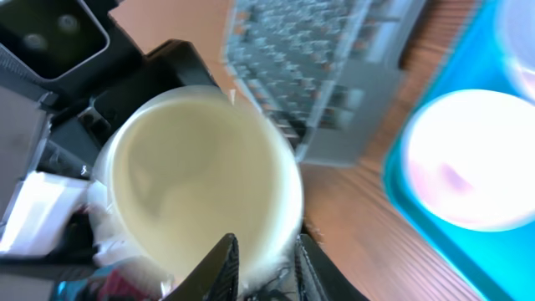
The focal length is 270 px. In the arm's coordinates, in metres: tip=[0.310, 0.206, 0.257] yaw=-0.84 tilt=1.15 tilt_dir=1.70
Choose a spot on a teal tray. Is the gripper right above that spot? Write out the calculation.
Teal tray: pixel (491, 257)
Spot straight below the gripper: (527, 215)
Offset right in the image ≈ -0.046 m
Offset up in the image ≈ -0.049 m
Image right, in the arm's axes = (cos(yaw), sin(yaw)) = (cos(-0.84), sin(-0.84)) = (0.667, -0.745)
Image up, in the arm's axes = (-sin(yaw), cos(yaw)) = (0.745, 0.667)
Move = offset right × image right + offset up × image up = -0.046 × (0.667, -0.745) + (-0.049) × (0.745, 0.667) = (-0.067, 0.002) m
Target = tip + move = (0.310, 0.206) + (-0.067, 0.002) = (0.243, 0.208) m
Length of the move = √((-0.067)² + 0.002²) = 0.067 m
Lined up (within 0.02 m)? 0.067 ≥ 0.02, so no
